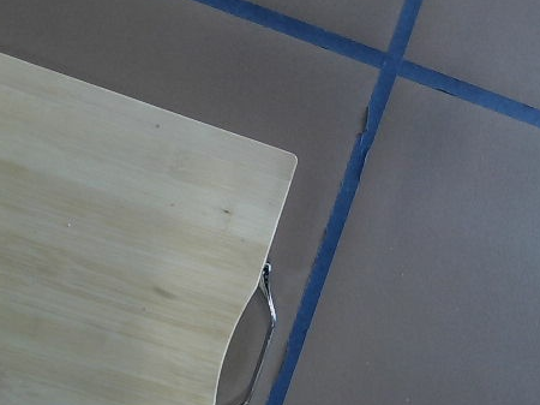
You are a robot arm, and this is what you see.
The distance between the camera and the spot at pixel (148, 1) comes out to 32.9 cm.
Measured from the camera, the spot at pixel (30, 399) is 31.5 cm away.
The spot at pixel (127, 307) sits 31.7 cm from the camera.
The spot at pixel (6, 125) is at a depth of 31.2 cm.
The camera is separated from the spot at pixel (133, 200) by 31.7 cm.
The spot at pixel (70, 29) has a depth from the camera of 32.6 cm.
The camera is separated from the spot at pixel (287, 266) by 33.6 cm.
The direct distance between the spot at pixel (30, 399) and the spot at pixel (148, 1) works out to 23.8 cm.
